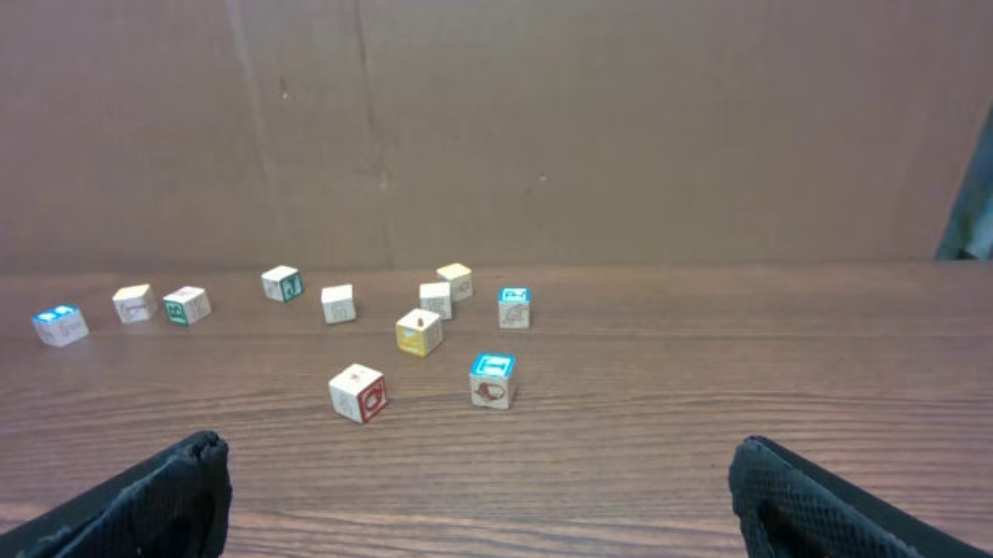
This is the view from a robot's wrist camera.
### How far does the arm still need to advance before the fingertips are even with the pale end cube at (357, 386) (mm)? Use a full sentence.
Along the tool axis, the pale end cube at (357, 386) sits beyond the tool tip by 236 millimeters.

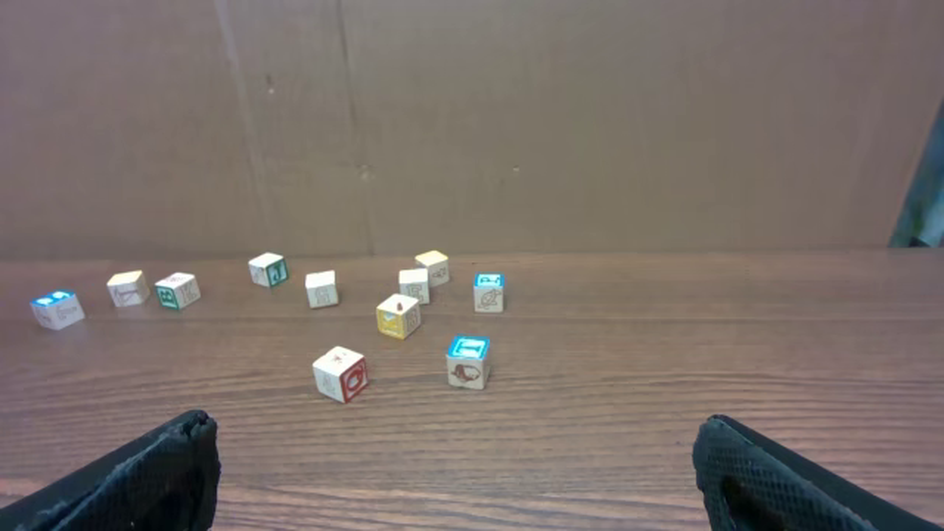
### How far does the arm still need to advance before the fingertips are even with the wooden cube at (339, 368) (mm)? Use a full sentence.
Along the tool axis, the wooden cube at (339, 368) sits beyond the tool tip by 238 millimeters.

